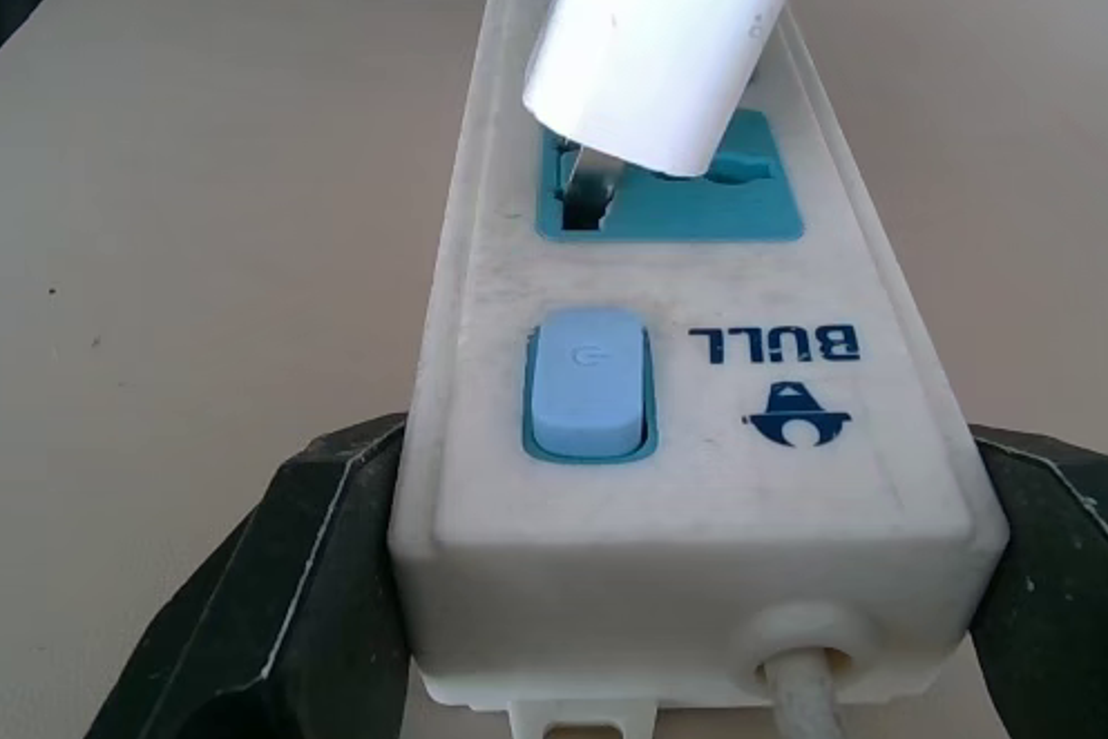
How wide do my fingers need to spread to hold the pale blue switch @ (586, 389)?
Roughly 10 mm.

